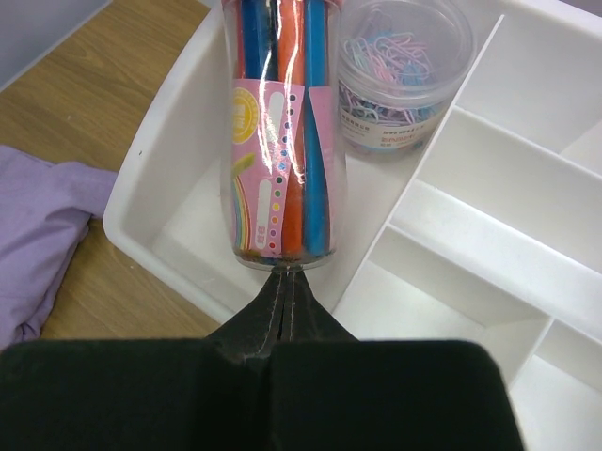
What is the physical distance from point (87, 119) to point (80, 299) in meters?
0.215

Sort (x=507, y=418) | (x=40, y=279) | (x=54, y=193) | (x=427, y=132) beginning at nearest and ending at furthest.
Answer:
1. (x=507, y=418)
2. (x=427, y=132)
3. (x=40, y=279)
4. (x=54, y=193)

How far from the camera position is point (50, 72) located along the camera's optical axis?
458 millimetres

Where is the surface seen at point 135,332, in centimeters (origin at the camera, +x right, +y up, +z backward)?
(-16.3, -10.2, -35.7)

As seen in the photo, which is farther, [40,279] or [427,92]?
[40,279]

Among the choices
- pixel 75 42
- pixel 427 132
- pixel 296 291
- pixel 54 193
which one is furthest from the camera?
pixel 75 42

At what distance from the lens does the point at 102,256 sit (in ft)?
1.250

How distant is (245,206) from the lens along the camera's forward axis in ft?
0.393

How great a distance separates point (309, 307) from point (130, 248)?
0.090 m

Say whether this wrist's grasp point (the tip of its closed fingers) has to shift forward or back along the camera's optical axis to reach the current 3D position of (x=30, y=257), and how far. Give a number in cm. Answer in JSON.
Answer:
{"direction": "forward", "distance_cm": 18.7}

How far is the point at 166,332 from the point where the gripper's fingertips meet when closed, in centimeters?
25.7

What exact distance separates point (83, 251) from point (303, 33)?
36.4 cm

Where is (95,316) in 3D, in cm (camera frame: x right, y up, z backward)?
(-20.5, -8.8, -36.1)

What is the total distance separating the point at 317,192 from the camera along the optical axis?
4.77 inches

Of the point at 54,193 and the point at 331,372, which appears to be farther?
the point at 54,193

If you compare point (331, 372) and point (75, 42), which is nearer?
point (331, 372)

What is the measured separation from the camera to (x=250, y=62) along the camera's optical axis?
114mm

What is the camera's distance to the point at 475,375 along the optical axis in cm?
3.2

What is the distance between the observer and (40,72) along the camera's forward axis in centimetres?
45.8

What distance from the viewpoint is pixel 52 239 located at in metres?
0.345

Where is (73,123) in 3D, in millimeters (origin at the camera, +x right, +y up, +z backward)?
(-273, 124, -434)

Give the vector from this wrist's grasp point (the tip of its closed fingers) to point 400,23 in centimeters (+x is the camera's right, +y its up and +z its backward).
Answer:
(5.0, 11.2, -1.7)

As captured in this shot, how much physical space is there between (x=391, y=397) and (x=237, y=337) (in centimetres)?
5.5

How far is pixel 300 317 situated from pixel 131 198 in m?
0.100

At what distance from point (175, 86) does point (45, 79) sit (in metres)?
0.427

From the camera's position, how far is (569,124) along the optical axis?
19.5 centimetres

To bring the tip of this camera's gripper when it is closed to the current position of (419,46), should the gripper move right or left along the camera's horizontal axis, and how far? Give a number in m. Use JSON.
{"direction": "right", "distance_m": 0.057}
